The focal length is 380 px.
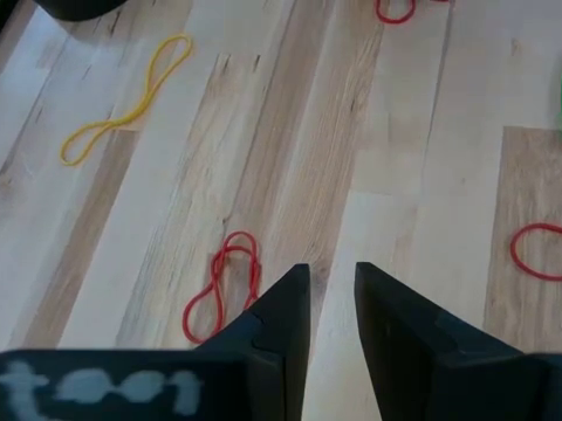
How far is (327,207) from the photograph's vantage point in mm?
246

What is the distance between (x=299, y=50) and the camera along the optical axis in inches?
11.65

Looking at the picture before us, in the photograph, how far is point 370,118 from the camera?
25.8cm

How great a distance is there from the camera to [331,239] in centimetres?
23.8

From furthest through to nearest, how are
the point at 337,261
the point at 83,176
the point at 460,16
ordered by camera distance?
the point at 83,176 > the point at 460,16 > the point at 337,261

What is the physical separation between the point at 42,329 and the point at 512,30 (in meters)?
0.389

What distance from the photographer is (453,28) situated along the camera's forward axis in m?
0.263

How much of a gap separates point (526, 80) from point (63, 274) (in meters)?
0.349

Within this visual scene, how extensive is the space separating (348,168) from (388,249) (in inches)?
2.38

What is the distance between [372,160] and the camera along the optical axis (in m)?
0.247

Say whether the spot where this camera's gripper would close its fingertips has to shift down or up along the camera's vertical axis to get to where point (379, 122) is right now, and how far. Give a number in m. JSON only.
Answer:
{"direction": "up", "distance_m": 0.080}

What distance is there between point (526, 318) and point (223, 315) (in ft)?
0.570

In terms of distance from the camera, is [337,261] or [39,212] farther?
[39,212]

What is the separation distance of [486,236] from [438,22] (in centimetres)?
16.2

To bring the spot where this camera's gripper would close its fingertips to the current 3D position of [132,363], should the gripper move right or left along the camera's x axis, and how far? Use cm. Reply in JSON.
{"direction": "left", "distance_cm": 3.0}

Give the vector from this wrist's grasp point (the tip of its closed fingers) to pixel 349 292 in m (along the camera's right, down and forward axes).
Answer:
(0.025, 0.029, 0.115)

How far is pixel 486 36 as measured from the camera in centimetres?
25.4

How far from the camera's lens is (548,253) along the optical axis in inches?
7.83

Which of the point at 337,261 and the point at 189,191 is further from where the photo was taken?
the point at 189,191

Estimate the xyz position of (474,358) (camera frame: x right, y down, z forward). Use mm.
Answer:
(29, 22, 55)

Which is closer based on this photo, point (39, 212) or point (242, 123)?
point (242, 123)

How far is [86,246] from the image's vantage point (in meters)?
0.291

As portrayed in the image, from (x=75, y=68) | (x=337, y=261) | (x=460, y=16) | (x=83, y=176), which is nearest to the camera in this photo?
(x=337, y=261)

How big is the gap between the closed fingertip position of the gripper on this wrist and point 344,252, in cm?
12.6

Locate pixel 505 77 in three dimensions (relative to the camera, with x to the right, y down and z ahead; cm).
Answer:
(14.7, -8.7, 24.0)

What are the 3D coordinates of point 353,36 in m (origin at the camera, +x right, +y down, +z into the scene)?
(0.055, -0.132, 0.286)
